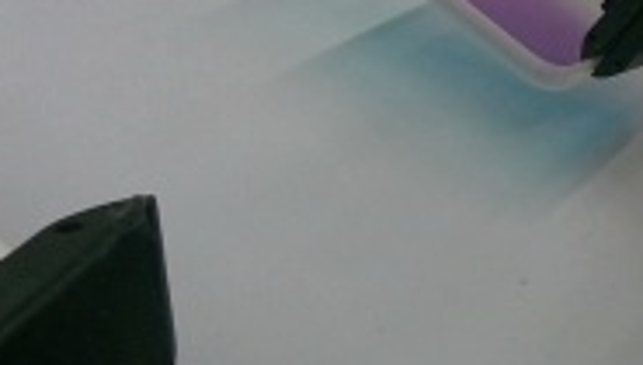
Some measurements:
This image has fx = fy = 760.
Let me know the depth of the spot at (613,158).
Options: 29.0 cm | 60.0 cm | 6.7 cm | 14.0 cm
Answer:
29.0 cm
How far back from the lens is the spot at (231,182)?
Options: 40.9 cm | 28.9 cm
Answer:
28.9 cm
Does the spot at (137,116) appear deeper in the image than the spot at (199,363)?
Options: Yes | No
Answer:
Yes
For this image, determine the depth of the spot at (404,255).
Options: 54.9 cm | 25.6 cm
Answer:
25.6 cm
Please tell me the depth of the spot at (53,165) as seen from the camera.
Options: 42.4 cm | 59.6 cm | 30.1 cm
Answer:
30.1 cm
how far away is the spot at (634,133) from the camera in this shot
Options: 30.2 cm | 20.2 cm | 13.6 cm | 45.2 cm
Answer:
30.2 cm
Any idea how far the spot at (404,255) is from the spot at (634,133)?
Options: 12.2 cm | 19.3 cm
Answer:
12.2 cm
